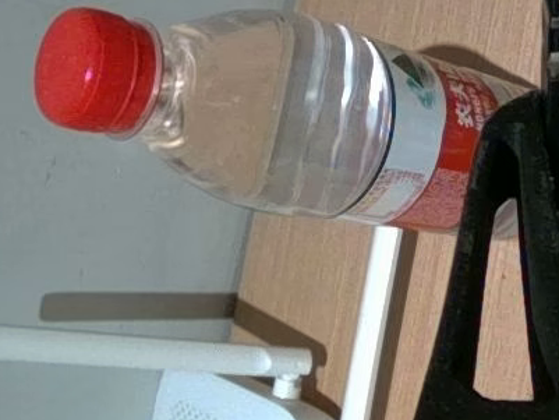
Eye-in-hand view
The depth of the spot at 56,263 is 50 centimeters.
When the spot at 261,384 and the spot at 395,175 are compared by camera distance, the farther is the spot at 261,384.
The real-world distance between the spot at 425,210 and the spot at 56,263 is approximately 24 centimeters.
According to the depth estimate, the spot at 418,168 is 30 centimeters from the camera.
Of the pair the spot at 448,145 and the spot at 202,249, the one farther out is the spot at 202,249.
